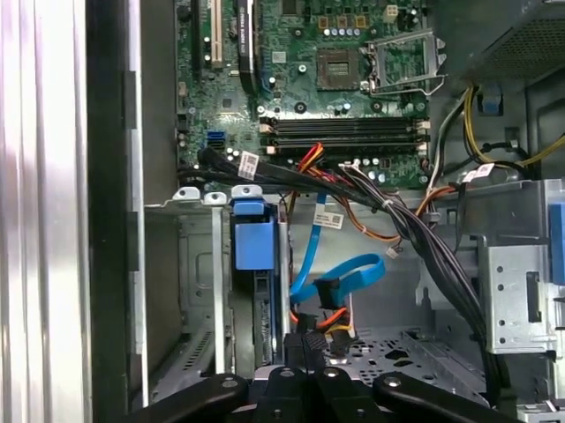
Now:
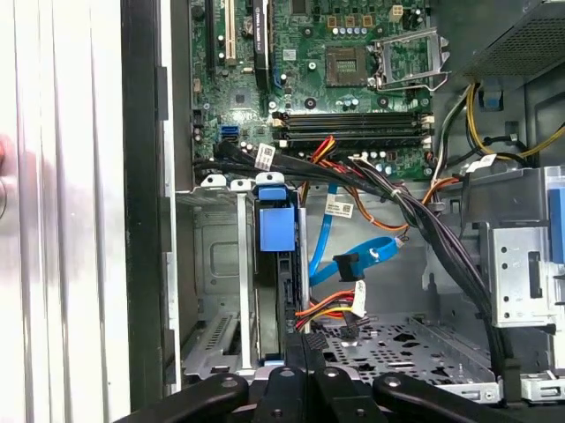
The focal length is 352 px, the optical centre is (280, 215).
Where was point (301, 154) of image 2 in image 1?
[290, 161]
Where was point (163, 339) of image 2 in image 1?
[129, 365]
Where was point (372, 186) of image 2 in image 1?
[362, 196]
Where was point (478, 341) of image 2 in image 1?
[473, 361]
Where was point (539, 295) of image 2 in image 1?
[538, 319]
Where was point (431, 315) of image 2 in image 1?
[426, 330]
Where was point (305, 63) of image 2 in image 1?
[295, 65]
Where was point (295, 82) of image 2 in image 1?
[284, 85]
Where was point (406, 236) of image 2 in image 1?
[400, 247]
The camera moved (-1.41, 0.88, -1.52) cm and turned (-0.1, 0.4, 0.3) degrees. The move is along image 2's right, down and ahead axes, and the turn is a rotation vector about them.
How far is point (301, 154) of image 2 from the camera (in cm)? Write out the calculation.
Same point in image 1: (290, 161)
Lens distortion: small
Corrected for the turn = (290, 161) rotated by (0.1, -0.4, -0.3) degrees = (287, 160)
Disparity in x = 287 - 301 = -14 px
Pixels from centre = 287 - 280 = 7 px
Depth = (focal length × move right - pixels from centre × move ahead) / disparity = (352 × (-1.41) - 7 × (-1.52)) / (-14) = (-496.32 - (-10.64)) / (-14) = -485.68 / (-14) = 34.7 cm
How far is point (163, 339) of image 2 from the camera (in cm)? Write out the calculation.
Same point in image 1: (129, 365)
Lens distortion: small
Corrected for the turn = (129, 365) rotated by (0.1, -0.4, -0.3) degrees = (127, 366)
Disparity in x = 127 - 163 = -36 px
Pixels from centre = 127 - 280 = -153 px
Depth = (focal length × move right - pixels from centre × move ahead) / disparity = (352 × (-1.41) - (-153) × (-1.52)) / (-36) = (-496.32 - 232.56) / (-36) = -728.88 / (-36) = 20.2 cm
